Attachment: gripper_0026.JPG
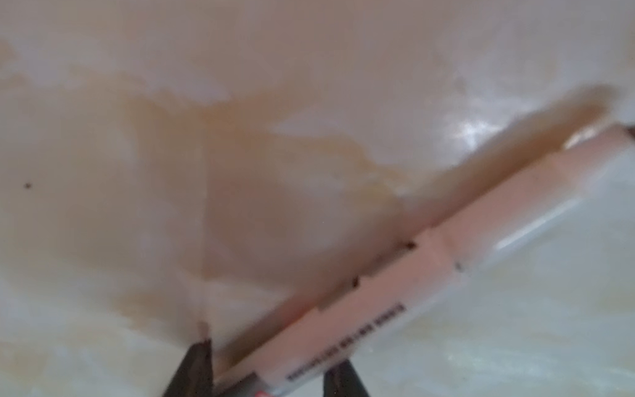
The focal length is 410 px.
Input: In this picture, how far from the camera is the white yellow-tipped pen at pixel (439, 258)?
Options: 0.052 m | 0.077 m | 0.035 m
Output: 0.077 m
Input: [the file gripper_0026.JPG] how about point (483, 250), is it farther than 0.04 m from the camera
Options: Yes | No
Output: Yes
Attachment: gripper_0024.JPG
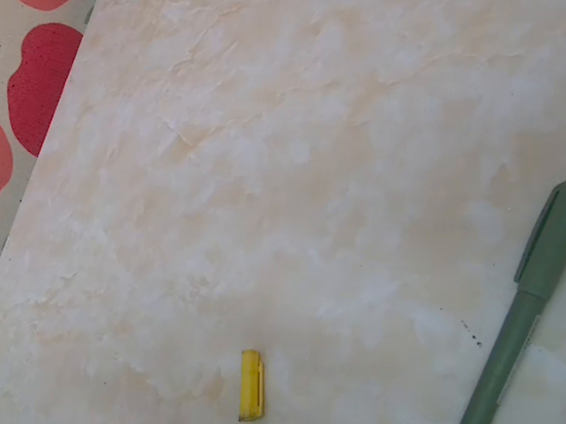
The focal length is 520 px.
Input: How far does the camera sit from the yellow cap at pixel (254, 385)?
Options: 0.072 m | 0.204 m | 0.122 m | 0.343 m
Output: 0.343 m
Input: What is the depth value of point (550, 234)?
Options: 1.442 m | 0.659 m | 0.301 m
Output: 0.301 m
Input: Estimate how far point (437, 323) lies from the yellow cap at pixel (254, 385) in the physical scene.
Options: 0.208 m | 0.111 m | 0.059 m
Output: 0.111 m
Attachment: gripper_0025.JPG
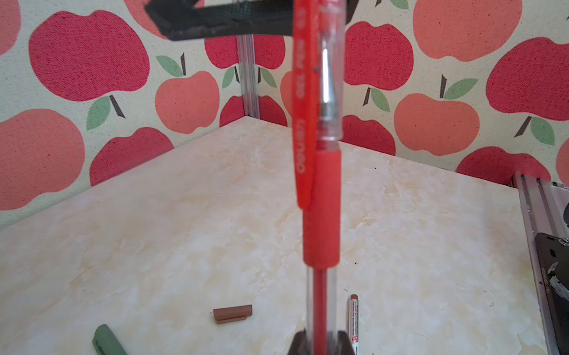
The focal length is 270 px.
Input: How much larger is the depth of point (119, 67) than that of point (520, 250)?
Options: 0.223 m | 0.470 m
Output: 0.223 m
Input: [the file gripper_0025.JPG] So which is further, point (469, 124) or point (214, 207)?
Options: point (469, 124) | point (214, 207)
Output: point (469, 124)
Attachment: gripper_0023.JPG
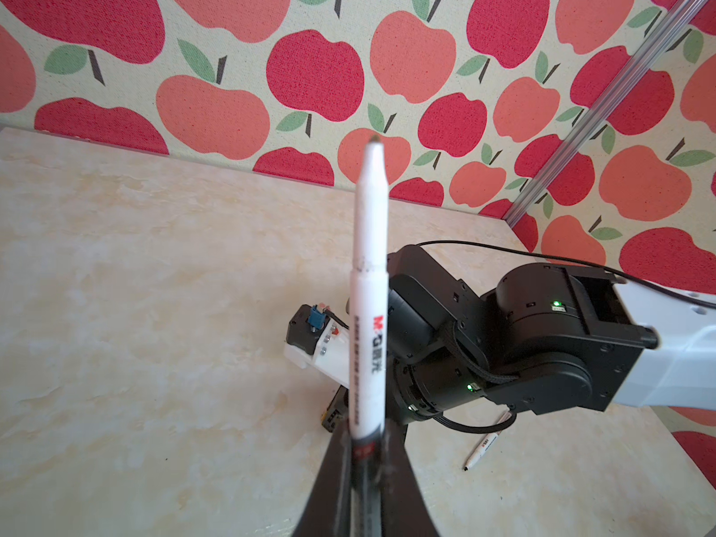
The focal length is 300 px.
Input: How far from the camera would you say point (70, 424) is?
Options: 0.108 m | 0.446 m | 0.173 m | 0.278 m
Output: 0.278 m
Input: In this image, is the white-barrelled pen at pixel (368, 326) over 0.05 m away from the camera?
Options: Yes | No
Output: Yes
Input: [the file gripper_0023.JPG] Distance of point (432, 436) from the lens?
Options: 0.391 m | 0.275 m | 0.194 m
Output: 0.391 m
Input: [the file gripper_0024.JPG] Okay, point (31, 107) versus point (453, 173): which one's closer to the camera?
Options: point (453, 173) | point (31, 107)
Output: point (453, 173)
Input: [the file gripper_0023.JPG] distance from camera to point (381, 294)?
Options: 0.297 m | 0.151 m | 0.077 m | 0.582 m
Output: 0.077 m
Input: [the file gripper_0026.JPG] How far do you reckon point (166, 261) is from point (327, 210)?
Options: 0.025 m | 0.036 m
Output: 0.036 m
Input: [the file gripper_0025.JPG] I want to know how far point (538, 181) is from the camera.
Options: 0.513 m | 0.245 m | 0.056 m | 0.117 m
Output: 0.513 m
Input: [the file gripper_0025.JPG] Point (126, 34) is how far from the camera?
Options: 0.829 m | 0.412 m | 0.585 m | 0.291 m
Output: 0.585 m
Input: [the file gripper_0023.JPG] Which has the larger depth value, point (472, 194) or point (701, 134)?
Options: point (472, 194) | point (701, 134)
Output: point (472, 194)
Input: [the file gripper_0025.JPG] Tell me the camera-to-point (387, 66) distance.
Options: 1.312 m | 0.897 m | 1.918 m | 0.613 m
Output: 0.613 m
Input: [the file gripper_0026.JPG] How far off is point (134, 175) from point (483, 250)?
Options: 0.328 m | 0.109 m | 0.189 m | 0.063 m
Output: 0.063 m
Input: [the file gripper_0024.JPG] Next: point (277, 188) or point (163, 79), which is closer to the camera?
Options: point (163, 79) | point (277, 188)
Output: point (277, 188)
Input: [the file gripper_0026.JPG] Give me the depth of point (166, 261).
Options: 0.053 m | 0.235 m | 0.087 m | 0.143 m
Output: 0.087 m
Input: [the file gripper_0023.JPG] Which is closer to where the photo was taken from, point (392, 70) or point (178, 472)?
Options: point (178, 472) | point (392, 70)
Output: point (178, 472)
